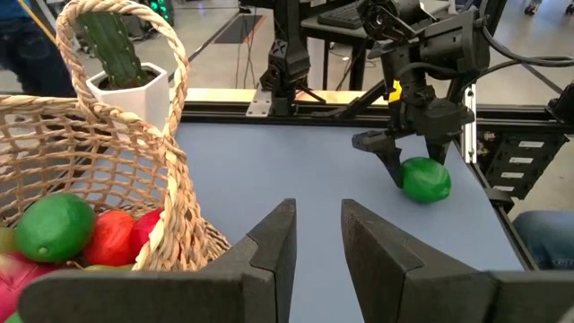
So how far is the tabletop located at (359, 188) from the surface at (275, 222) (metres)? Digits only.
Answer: 0.431
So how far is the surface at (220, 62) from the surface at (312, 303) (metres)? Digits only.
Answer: 3.354
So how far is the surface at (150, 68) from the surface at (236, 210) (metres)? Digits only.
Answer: 0.346
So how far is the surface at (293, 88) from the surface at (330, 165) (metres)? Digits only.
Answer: 0.211
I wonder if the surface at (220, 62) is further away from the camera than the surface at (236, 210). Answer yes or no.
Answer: yes
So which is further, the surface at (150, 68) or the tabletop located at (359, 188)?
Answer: surface at (150, 68)
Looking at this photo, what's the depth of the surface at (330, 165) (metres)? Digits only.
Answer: 0.546
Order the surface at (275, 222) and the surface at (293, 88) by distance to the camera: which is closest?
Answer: surface at (275, 222)
